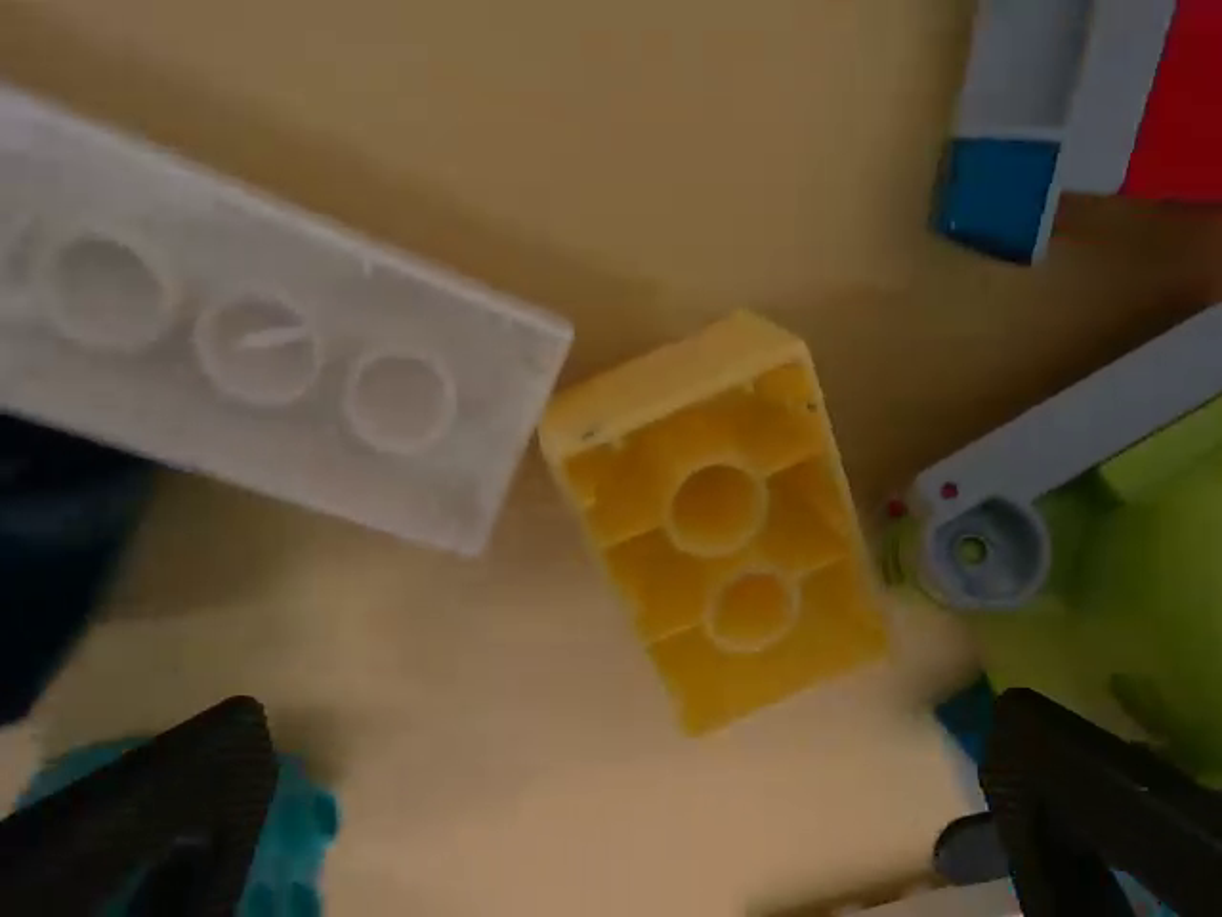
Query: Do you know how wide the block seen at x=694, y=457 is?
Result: 1.3 in
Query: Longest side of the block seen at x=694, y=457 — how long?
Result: 2.0 in
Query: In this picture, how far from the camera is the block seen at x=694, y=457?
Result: 3.6 in
